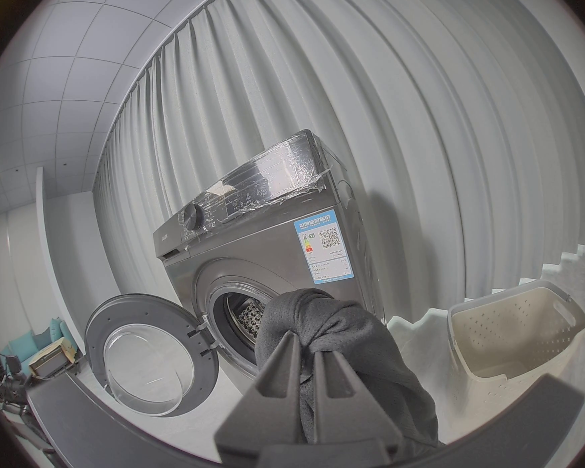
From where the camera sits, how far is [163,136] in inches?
43.69

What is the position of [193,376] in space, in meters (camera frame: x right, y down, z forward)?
(-0.328, 0.453, 0.413)

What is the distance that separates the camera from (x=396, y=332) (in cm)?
73.2

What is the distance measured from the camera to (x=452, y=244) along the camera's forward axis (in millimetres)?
591

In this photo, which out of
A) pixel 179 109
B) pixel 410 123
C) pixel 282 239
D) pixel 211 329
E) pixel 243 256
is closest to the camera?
pixel 282 239

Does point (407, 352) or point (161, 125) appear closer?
point (407, 352)

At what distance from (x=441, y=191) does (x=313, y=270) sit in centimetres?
70.5

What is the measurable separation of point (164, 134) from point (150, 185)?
0.452m

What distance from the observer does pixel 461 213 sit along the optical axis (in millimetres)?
568

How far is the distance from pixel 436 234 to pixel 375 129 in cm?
53.7

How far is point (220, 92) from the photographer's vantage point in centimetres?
85.9

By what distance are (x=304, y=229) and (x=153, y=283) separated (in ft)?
7.047

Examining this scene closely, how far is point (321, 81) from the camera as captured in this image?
0.686m

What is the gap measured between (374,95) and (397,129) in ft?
0.643

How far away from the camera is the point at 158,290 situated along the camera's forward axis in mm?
1583

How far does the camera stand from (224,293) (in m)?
0.423

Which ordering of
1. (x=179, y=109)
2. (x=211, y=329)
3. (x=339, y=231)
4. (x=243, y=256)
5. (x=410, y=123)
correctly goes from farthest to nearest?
(x=179, y=109)
(x=410, y=123)
(x=211, y=329)
(x=243, y=256)
(x=339, y=231)

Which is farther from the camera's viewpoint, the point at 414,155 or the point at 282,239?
the point at 414,155

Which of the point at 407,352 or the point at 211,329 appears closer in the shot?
the point at 211,329

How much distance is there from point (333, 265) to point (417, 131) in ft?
2.408

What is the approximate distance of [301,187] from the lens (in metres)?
0.244

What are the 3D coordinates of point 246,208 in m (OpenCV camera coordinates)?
(-0.079, -0.044, 0.292)

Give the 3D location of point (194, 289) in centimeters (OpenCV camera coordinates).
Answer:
(-29.2, 16.3, 46.6)
